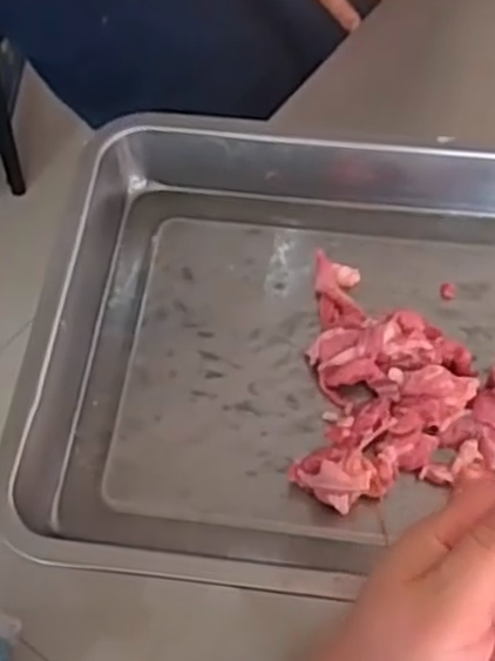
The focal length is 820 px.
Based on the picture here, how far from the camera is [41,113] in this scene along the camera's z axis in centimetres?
137.4

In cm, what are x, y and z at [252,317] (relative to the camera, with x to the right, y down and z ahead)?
(0.3, -0.5, 50.1)

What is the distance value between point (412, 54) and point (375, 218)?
0.23 m

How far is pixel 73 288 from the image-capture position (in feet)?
1.57

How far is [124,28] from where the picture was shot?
31.88 inches

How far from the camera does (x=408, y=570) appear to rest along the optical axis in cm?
28.3

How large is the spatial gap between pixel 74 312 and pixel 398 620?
0.913 ft

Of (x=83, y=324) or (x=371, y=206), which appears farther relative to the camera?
(x=371, y=206)

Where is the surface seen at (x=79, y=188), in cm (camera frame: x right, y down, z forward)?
(-10.0, -8.0, 50.9)

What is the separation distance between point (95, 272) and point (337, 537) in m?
0.21

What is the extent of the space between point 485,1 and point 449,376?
16.42 inches

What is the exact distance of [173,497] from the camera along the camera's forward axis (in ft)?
1.47

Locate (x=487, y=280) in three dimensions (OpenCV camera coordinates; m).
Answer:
(0.144, -0.027, 0.505)

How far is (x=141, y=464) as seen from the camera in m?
0.46

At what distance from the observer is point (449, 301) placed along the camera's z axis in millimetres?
503

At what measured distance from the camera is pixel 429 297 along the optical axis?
0.50 meters

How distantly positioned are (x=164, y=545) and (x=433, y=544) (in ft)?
0.61

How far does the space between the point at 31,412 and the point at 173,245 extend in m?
0.15

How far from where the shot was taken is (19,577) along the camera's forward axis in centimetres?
91.0
